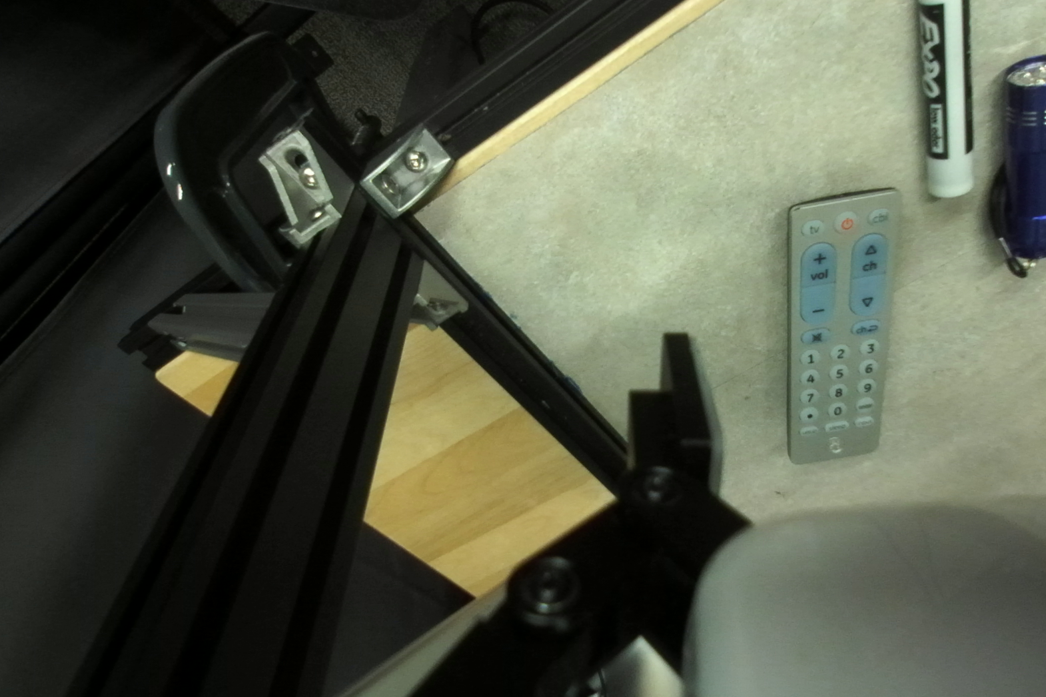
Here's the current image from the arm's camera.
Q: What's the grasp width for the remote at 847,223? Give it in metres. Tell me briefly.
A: To grasp the remote at 847,223, the gripper must open about 0.047 metres.
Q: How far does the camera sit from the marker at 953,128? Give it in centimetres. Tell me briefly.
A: Seen from the camera, the marker at 953,128 lies at a depth of 28.7 centimetres.
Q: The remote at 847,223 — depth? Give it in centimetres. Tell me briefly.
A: Seen from the camera, the remote at 847,223 lies at a depth of 30.7 centimetres.
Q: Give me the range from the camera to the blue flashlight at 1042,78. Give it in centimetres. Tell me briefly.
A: The camera is separated from the blue flashlight at 1042,78 by 27.7 centimetres.
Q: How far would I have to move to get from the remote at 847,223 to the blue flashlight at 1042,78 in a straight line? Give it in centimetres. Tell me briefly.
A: The distance from the remote at 847,223 to the blue flashlight at 1042,78 is 8.9 centimetres.
